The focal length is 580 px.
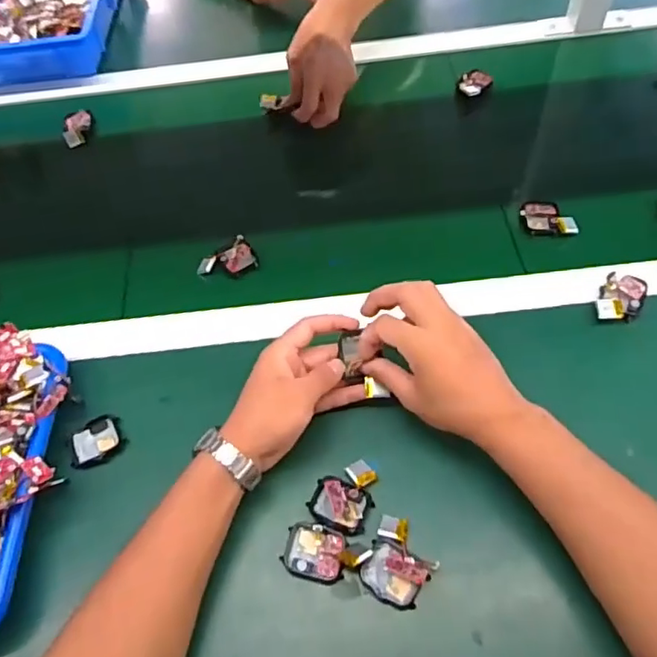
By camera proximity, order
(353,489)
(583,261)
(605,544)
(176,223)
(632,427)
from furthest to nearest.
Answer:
(176,223) > (583,261) > (632,427) > (353,489) > (605,544)

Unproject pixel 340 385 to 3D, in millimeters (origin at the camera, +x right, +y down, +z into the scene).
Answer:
(10, 49, 492)

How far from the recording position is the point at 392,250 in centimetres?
63.3

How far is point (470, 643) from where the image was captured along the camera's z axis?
402mm

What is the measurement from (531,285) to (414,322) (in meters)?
0.178

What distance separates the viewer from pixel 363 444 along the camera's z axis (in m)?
0.481

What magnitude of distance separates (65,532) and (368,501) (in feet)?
0.830

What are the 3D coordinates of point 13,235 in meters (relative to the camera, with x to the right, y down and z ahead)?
(-0.650, -0.191, 1.190)

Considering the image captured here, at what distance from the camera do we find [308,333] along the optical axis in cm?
47.3

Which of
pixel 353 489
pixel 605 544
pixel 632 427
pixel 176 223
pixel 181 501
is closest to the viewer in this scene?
pixel 605 544

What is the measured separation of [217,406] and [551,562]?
0.307 metres

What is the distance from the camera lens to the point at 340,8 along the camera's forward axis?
0.689m

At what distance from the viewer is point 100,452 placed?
1.620ft

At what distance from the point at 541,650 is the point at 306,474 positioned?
8.09 inches

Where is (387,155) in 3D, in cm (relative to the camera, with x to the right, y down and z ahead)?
(11.0, -32.1, 107.1)

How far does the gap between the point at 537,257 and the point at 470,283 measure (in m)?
0.080

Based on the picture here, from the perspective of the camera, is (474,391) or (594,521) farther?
(474,391)

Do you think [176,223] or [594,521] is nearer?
[594,521]

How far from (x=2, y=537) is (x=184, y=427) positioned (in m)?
0.162

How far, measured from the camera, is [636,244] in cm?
59.4

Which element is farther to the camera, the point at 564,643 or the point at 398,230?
the point at 398,230

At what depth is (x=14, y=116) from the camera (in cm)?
107.2

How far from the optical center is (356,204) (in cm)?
114.4
